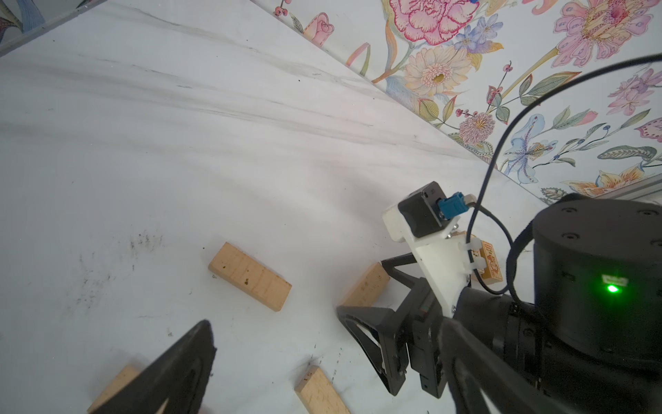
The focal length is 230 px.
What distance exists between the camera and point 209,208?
239mm

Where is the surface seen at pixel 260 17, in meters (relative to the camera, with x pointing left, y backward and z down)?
(0.123, -0.424, -0.313)

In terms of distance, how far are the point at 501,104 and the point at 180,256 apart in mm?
704

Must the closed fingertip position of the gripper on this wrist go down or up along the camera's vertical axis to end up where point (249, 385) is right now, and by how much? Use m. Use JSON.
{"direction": "down", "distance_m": 0.093}

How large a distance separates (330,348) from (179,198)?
20.6 centimetres

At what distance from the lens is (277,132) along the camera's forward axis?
325 mm

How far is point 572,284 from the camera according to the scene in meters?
0.12

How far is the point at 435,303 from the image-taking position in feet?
0.62

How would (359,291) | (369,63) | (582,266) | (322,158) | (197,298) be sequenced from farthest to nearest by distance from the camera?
(369,63), (322,158), (359,291), (197,298), (582,266)

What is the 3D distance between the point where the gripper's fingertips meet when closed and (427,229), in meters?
0.12

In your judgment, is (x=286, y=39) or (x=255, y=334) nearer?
(x=255, y=334)

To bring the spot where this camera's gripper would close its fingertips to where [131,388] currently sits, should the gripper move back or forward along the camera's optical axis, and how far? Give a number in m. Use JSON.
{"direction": "back", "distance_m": 0.031}

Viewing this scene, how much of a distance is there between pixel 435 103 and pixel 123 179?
61.7 cm

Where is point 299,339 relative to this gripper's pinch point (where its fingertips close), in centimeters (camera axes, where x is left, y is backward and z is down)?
(2.7, -13.2, 7.5)

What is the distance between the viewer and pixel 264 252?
0.25 meters

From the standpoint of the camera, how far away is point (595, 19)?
0.42 meters

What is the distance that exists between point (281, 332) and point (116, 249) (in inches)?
6.10

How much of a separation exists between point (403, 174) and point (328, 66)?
24.6 cm

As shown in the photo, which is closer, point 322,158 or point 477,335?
point 477,335

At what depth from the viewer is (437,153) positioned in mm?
518

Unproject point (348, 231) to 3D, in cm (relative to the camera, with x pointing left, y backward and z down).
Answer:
(-2.8, -30.9, 3.8)

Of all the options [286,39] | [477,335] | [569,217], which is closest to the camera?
[569,217]

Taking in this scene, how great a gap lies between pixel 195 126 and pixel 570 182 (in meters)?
0.97

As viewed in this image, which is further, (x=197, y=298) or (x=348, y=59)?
(x=348, y=59)

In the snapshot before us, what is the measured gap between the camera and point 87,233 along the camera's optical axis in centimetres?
18.6

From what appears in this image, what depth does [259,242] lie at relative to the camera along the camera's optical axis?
0.815ft

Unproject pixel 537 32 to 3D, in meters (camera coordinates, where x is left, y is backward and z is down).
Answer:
(-0.407, -0.450, -0.304)
